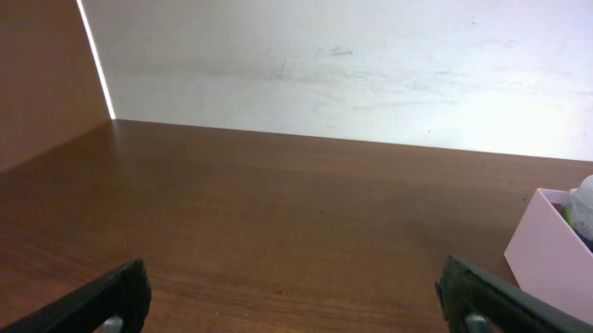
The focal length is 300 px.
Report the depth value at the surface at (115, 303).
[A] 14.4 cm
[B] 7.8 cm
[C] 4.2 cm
[B] 7.8 cm
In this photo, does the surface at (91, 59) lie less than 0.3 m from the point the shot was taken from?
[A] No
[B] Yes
[A] No
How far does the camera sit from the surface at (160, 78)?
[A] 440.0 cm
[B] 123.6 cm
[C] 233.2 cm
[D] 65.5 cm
[D] 65.5 cm
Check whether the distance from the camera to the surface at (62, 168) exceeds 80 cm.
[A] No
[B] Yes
[A] No
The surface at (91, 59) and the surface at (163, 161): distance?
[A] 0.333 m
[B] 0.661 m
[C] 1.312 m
[A] 0.333 m
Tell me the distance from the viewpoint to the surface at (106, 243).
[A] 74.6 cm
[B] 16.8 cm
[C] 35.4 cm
[C] 35.4 cm
